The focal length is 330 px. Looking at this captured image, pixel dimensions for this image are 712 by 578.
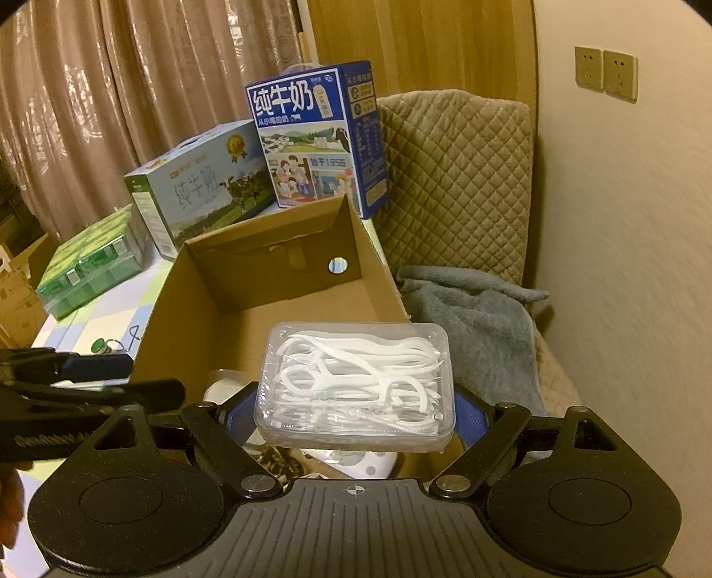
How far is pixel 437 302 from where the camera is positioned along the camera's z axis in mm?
700

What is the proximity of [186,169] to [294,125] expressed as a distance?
0.207 meters

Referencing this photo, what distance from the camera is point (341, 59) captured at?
1.694 ft

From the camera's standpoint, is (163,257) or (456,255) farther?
(456,255)

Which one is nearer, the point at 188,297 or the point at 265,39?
the point at 188,297

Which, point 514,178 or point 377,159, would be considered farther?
point 514,178

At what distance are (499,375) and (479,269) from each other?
286 mm

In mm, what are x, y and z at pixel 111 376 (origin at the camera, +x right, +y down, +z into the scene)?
(-169, 48, 183)

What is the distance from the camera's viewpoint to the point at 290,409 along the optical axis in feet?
0.385

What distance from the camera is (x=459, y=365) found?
62.1cm

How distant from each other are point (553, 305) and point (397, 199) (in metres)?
0.521

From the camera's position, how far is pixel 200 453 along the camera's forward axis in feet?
0.234

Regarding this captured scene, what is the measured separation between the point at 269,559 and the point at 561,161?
83.3cm

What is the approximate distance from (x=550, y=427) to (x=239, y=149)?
0.677 meters

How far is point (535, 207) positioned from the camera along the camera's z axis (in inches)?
30.41

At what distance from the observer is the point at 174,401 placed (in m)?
0.160

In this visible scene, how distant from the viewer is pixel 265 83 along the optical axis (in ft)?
1.558

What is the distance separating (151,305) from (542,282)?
3.087 ft

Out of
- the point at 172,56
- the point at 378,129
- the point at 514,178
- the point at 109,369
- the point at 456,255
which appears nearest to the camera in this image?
the point at 109,369

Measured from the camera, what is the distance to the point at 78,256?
1.716 ft

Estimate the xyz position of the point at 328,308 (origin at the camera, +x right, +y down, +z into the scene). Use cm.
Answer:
(-3.5, 0.1, 42.5)

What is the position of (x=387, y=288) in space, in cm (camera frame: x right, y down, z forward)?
(2.5, -1.5, 25.7)

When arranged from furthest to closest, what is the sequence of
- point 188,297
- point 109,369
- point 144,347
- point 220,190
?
point 220,190 > point 188,297 > point 144,347 > point 109,369
